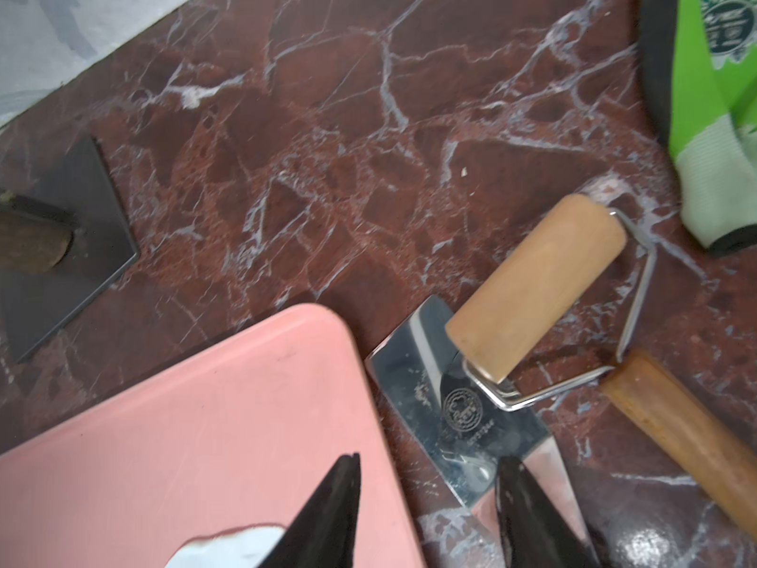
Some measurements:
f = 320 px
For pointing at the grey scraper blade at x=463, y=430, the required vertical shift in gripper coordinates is down.
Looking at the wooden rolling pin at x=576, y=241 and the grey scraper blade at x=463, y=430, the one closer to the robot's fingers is the grey scraper blade.
